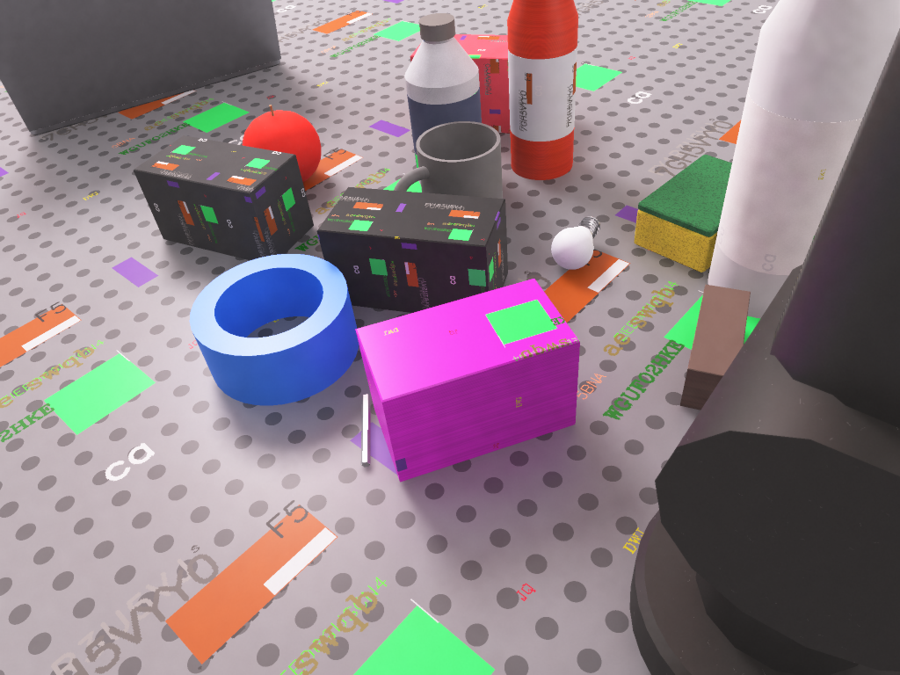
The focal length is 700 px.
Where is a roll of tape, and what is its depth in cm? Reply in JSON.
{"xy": [288, 353], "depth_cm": 45.1}
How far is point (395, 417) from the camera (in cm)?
38.3
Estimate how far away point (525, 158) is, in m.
0.654
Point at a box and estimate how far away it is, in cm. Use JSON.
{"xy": [470, 376], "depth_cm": 38.2}
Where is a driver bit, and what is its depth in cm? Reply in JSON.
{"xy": [366, 431], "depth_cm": 44.8}
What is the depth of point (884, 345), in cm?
17.7
